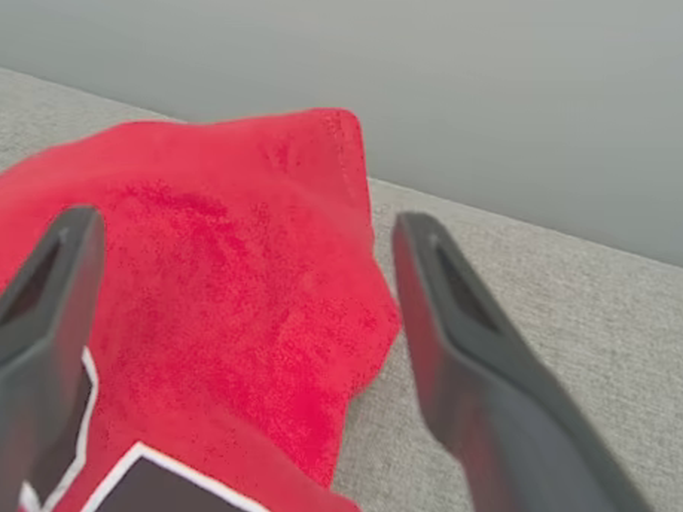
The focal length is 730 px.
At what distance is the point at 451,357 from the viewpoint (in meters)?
0.087

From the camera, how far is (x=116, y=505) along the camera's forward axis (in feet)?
0.466

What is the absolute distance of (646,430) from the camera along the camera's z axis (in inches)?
9.40

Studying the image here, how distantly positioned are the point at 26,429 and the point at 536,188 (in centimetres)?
43.8

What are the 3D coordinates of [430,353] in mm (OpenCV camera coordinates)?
(10, 11, 91)

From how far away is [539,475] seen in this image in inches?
2.98

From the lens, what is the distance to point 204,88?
1.753 ft

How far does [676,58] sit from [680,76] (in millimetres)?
11

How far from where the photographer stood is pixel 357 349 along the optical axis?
0.664 ft

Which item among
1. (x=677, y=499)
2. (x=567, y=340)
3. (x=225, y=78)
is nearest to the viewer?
(x=677, y=499)

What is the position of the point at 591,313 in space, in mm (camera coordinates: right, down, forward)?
(84, 19, 272)

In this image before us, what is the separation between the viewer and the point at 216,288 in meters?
0.185

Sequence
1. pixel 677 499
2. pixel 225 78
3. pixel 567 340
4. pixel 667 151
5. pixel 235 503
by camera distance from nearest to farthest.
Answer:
pixel 235 503 → pixel 677 499 → pixel 567 340 → pixel 667 151 → pixel 225 78

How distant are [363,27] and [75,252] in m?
0.385

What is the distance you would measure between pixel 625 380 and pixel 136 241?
0.163 m

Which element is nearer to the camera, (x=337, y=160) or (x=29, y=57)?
(x=337, y=160)

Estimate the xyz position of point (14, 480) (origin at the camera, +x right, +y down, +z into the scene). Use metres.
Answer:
(-0.033, 0.023, 0.073)

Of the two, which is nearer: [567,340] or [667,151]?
[567,340]

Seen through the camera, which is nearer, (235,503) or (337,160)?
(235,503)

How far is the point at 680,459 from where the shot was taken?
0.233 m

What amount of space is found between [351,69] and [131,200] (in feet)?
1.034

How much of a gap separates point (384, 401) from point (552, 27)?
0.260 metres

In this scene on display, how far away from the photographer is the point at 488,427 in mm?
81
